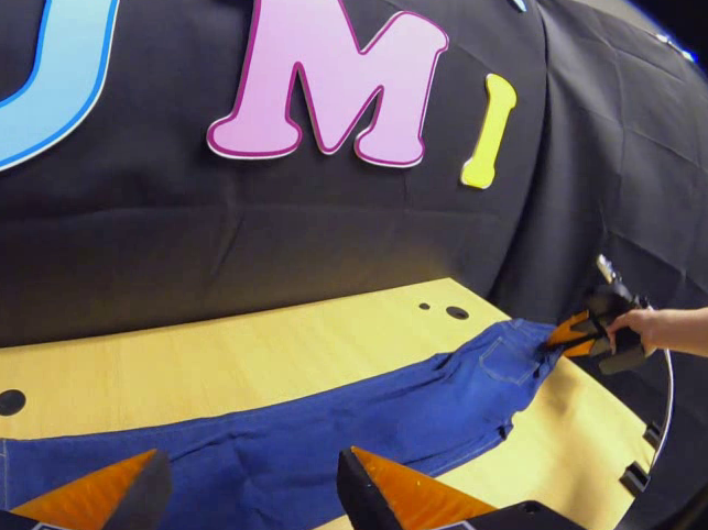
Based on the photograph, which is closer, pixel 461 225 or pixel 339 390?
pixel 339 390

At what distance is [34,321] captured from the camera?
33.9cm

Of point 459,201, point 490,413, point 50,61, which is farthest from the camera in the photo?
point 459,201

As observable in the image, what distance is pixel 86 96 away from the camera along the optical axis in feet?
0.739

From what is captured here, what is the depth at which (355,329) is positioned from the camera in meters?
0.612

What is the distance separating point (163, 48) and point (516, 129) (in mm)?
691

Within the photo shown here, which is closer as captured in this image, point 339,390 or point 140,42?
point 140,42

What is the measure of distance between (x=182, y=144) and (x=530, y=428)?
657 mm

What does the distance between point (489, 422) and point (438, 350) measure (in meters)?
0.191

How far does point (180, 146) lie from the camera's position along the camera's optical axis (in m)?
0.325

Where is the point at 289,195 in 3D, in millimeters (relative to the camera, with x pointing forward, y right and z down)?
(451, -82, -105)

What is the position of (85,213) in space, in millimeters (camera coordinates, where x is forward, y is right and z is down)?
(299, -285, -74)

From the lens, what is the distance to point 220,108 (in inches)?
12.88

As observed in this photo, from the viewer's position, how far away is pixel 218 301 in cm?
50.7

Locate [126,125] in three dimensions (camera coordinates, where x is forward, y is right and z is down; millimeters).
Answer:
(273, -212, -169)

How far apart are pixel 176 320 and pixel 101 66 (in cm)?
42.4

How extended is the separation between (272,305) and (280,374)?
5.89 inches

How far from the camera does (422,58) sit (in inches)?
17.03

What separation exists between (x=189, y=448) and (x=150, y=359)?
185 millimetres

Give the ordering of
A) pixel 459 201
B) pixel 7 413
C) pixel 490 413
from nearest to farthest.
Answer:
pixel 7 413, pixel 490 413, pixel 459 201

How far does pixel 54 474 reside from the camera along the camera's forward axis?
8.26 inches

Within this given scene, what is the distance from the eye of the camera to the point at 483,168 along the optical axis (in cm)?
66.0

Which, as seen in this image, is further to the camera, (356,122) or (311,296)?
(311,296)
